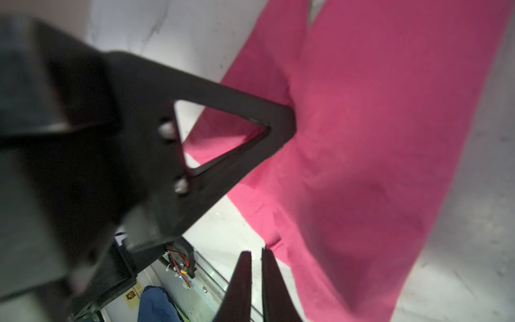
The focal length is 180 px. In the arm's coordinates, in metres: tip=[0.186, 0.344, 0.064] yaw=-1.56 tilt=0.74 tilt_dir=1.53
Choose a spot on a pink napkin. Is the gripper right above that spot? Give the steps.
Pink napkin: pixel (379, 76)
Where the gripper would land: (287, 221)
Error right in the picture ≈ 0.030 m
Error up in the picture ≈ 0.083 m
Picture right, in the arm's axes = (cos(yaw), sin(yaw)) = (cos(-1.56), sin(-1.56)) = (0.011, -1.000)
Picture up, in the arm's axes = (-sin(yaw), cos(yaw)) = (1.000, 0.011)
Move = error right · picture right + error up · picture up = 0.030 · (0.011, -1.000) + 0.083 · (1.000, 0.011) = (0.083, -0.029) m
Goal = tip + move = (0.186, 0.344) + (0.083, -0.029) = (0.269, 0.315) m
Distance to move = √(0.083² + (-0.029)²) = 0.088 m
Lined up (within 0.02 m)? 0.088 ≥ 0.02, so no
